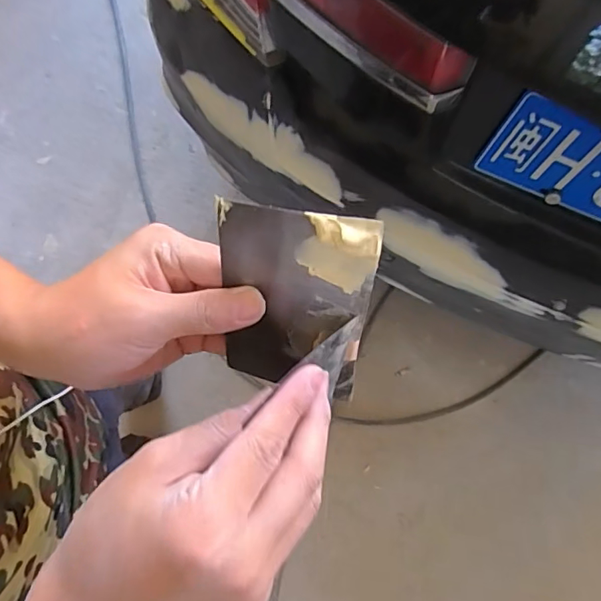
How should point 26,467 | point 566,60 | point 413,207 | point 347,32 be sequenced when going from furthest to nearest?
point 413,207 → point 566,60 → point 347,32 → point 26,467

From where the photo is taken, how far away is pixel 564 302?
0.782 m

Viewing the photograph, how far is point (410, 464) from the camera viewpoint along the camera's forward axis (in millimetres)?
1322

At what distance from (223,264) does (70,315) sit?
78mm

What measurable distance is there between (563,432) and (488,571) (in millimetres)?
427

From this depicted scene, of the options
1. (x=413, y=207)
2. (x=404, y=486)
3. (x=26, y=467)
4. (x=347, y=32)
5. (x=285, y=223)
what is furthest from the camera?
(x=404, y=486)

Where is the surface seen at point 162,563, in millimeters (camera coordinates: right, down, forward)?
(-55, 104, 197)

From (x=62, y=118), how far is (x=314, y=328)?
1.398m

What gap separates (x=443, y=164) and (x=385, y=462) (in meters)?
0.883

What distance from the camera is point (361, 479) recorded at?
1.313 m

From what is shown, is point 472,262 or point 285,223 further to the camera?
point 472,262

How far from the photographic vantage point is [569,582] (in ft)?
4.479

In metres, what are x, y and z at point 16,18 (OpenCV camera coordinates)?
(-0.802, -0.795, 1.407)

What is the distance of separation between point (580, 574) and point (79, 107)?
188.8cm

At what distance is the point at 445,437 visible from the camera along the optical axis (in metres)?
1.339

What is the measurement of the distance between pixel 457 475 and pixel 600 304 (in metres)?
0.714

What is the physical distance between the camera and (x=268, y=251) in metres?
0.234

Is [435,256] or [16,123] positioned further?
[16,123]

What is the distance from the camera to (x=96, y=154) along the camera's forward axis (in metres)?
1.367

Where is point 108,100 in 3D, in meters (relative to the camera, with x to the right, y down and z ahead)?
(-0.540, -0.562, 1.402)

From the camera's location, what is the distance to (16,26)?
4.601ft

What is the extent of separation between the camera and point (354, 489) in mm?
1310

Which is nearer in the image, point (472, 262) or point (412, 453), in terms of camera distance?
point (472, 262)
